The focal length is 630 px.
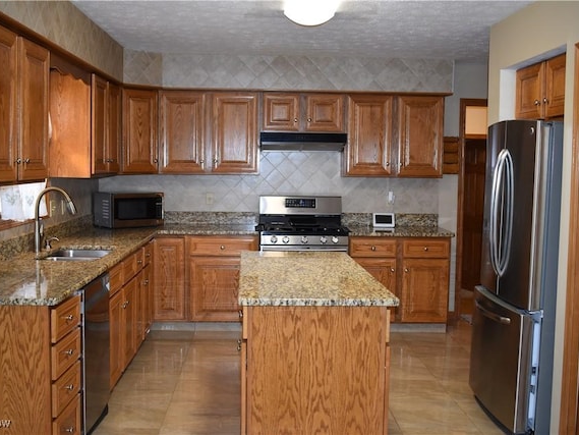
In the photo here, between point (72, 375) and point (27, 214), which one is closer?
point (72, 375)

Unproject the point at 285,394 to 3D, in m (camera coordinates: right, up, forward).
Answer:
(-0.02, -0.80, 2.85)

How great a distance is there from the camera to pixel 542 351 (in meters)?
3.45

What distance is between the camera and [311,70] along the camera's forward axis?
566cm

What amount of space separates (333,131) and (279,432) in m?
3.40

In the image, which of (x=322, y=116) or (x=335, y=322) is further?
(x=322, y=116)

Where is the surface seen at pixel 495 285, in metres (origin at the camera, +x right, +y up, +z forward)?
(1.22, -0.40, 3.75)

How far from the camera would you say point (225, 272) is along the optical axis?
5551 millimetres

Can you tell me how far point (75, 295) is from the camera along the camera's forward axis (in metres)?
3.03

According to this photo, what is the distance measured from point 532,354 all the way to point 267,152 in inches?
131

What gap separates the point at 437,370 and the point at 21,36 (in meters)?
3.57

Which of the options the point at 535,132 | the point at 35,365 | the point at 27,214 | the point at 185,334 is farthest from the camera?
the point at 185,334

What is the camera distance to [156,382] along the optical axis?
4311 mm

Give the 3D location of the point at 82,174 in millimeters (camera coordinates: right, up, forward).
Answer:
(-1478, 306, 4490)

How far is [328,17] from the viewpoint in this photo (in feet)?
11.6

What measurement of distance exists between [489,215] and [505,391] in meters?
1.02

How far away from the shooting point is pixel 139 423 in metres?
3.65

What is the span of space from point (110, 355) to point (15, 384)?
3.55ft

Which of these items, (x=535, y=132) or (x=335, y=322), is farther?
(x=535, y=132)

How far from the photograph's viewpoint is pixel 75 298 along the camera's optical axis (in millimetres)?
3024

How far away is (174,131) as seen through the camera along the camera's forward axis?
569 cm

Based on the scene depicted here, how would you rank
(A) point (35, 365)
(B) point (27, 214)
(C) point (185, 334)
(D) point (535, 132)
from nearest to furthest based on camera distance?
(A) point (35, 365) → (D) point (535, 132) → (B) point (27, 214) → (C) point (185, 334)

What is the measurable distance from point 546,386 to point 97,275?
98.5 inches
